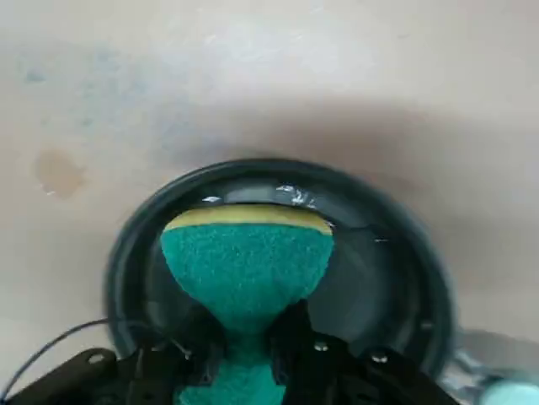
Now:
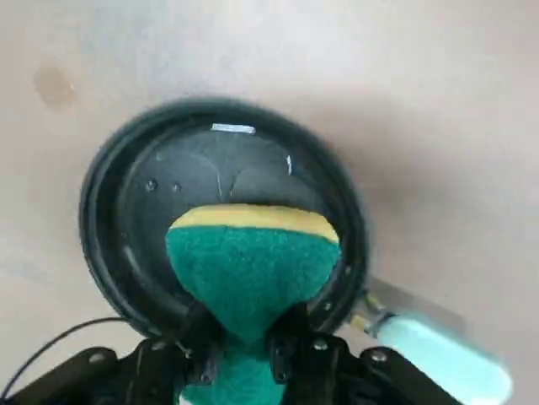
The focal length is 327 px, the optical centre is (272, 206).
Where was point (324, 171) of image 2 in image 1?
[379, 217]
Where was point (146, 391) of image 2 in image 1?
on the gripper
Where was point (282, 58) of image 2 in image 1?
[304, 95]
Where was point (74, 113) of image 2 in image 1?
[82, 197]
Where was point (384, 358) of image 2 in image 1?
on the gripper
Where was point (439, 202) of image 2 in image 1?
[524, 226]
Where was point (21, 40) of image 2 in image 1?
[16, 131]
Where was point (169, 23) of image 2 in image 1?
[168, 81]
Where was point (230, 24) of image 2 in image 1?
[237, 68]
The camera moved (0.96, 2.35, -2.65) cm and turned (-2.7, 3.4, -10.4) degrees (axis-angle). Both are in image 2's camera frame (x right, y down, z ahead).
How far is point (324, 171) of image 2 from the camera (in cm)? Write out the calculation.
Same point in image 1: (379, 217)
Lens distortion: small
With the camera's turn undone = (379, 217) rotated by (2.7, -3.4, 10.4) degrees = (356, 219)
Parallax in y = 219 - 171 = 48 px
Pixels from centre = 219 - 206 = 13 px
Depth = (focal length × move down - pixels from centre × move ahead) / parallax = (327 × 2.35 - 13 × (-2.65)) / 48 = (768.45 - (-34.45)) / 48 = 802.9 / 48 = 16.7 cm
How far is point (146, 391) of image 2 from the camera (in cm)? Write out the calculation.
Same point in image 1: it moves with the camera, so can't triangulate
Estimated depth ≈ 8.2 cm
